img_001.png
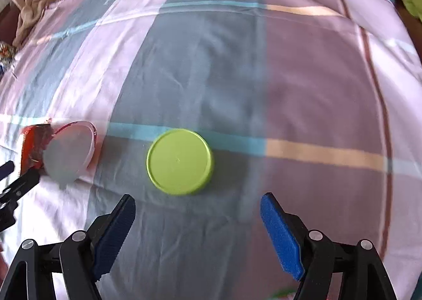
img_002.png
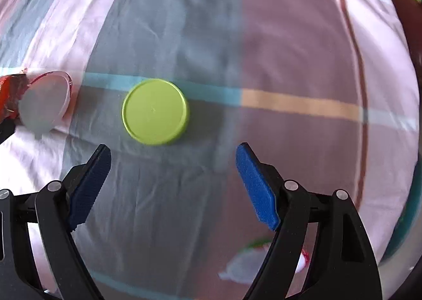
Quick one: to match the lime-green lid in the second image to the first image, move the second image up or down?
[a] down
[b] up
a
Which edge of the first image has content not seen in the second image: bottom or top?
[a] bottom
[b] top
b
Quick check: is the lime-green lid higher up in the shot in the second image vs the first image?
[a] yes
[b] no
a
